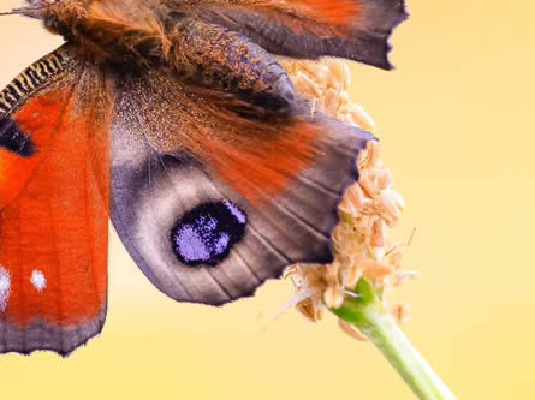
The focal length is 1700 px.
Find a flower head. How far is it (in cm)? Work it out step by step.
Location: (354, 212)
Edge pixels: (334, 58), (358, 336)
Apparent size = sqrt((358 - 334)**2 + (336 - 58)**2) = 279 px
Physical size ~ 2.0 cm
Distance = focal length * physical size / apparent size = 1700 * 2.0 / 279 = 12.2 cm
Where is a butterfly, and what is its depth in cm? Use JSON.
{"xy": [152, 36], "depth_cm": 13.4}
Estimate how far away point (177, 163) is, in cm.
12.9
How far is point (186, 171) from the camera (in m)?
0.129
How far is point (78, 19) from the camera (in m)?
0.134
